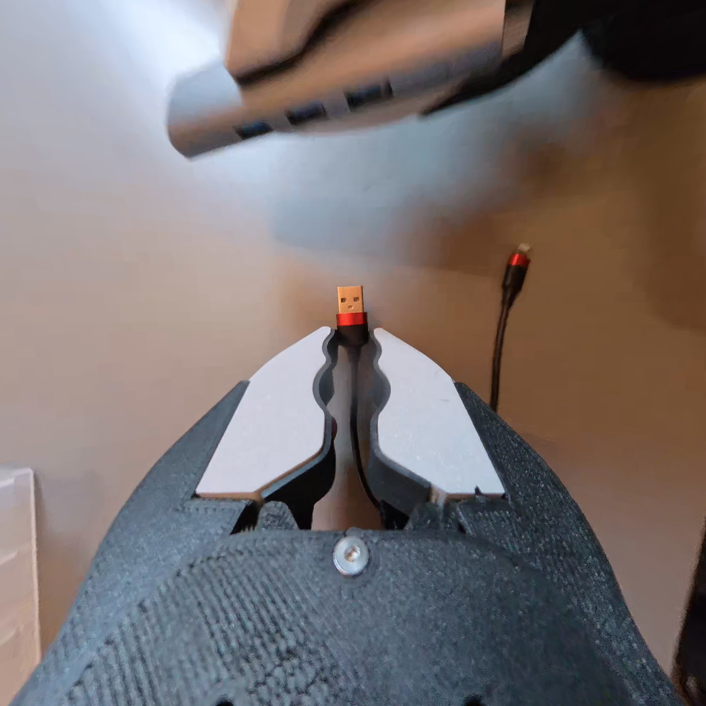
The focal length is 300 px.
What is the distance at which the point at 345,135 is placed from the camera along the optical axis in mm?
165

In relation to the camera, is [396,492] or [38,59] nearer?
[396,492]

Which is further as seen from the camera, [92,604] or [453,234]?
[453,234]

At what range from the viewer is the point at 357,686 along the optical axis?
0.123 ft

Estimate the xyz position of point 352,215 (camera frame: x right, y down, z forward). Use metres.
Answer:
(0.000, -0.076, 0.164)

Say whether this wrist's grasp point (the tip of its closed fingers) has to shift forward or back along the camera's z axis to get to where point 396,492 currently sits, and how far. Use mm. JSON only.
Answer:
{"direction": "back", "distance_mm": 73}

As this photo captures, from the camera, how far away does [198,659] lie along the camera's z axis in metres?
0.039

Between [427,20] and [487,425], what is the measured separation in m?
0.101

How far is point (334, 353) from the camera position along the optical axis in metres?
0.125

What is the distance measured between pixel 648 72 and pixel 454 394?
218 millimetres

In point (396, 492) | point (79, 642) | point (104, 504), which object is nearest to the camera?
point (79, 642)

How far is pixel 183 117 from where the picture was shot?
4.01 inches

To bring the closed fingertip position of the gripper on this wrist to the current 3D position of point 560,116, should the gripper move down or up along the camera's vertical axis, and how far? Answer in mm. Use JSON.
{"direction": "up", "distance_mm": 122}

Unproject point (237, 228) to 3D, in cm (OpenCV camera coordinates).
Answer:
(-6.4, -6.9, 16.4)

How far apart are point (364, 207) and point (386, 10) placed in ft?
0.294

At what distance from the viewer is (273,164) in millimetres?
165

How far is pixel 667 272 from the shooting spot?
161 millimetres

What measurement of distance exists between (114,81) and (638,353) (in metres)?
0.326

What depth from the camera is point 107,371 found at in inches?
6.33

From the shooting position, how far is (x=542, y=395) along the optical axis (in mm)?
160

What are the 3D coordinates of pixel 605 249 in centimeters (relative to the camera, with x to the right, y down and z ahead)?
(13.8, -5.7, 16.2)

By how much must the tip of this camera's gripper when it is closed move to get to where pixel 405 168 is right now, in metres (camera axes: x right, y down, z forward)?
(0.029, -0.093, 0.020)

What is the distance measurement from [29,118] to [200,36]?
0.107 metres

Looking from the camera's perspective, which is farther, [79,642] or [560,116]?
[560,116]

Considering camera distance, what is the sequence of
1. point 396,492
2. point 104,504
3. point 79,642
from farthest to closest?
point 104,504
point 396,492
point 79,642

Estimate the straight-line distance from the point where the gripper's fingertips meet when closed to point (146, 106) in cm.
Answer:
17.5
